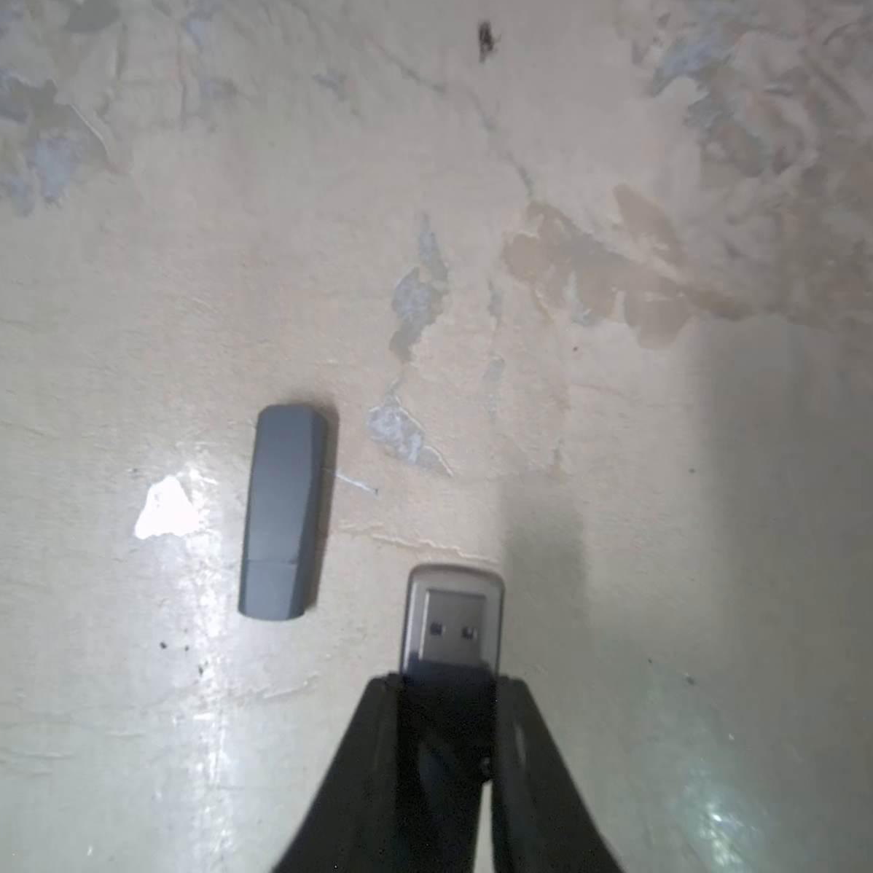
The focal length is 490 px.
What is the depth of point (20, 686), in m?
0.138
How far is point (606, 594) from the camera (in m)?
0.141
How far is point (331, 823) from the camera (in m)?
0.062
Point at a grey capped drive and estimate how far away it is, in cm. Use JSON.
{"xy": [283, 514], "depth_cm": 13.5}
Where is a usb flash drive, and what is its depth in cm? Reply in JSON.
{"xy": [455, 624], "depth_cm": 9.5}
